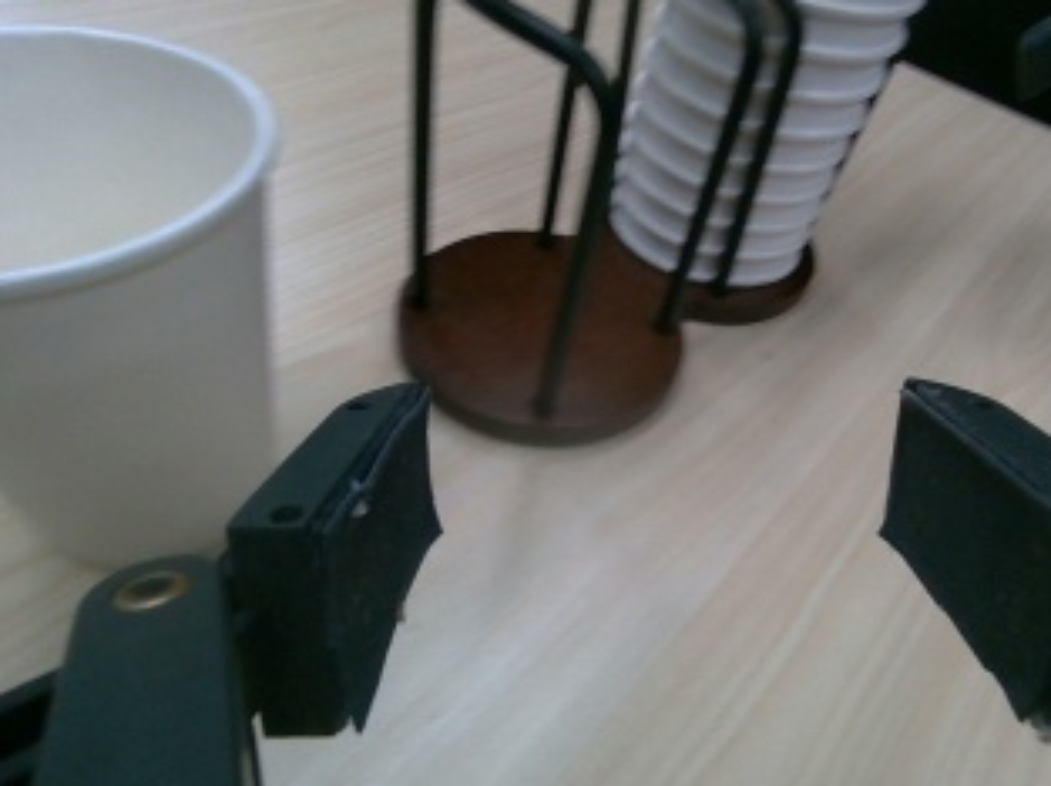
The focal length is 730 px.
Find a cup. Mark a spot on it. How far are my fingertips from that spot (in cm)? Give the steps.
Where the fingertips would meet: at (653, 431), depth ≈ 11.4 cm
Cup: at (62, 283), depth ≈ 11.3 cm
Ahead = object depth - fingertip depth = 11.3 - 11.4 = -0.1 cm
Right of the fingertips ≈ -9.3 cm
Down from the fingertips ≈ -2.3 cm
Straight-line distance = √(ahead² + right² + down²) = √((-0.1)² + (-9.3)² + (-2.3)²) = 9.6 cm
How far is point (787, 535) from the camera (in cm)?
23.7
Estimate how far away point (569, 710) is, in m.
0.19
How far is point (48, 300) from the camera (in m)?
0.12
